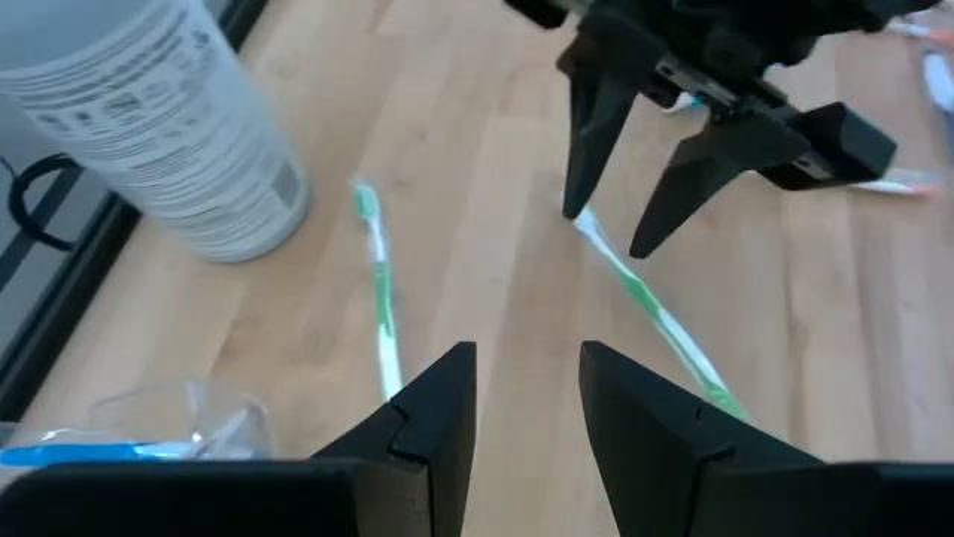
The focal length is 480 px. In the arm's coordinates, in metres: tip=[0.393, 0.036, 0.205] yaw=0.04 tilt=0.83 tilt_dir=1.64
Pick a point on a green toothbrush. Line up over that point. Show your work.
Green toothbrush: at (690, 355)
Spot straight below the gripper: (509, 464)
Gap right in the picture ≈ 0.116 m
Gap up in the picture ≈ 0.061 m
Picture right, in the arm's axes = (cos(yaw), sin(yaw)) = (cos(0.04), sin(0.04)) = (0.999, 0.040)
Picture up, in the arm's axes = (-sin(yaw), cos(yaw)) = (-0.040, 0.999)
Move = gap right × picture right + gap up × picture up = 0.116 × (0.999, 0.040) + 0.061 × (-0.040, 0.999) = (0.113, 0.066) m
Target = tip + move = (0.393, 0.036) + (0.113, 0.066) = (0.506, 0.102) m
Distance to move = √(0.113² + 0.066²) = 0.131 m
Lined up to begin with (within 0.02 m)? 0.131 ≥ 0.02, so no
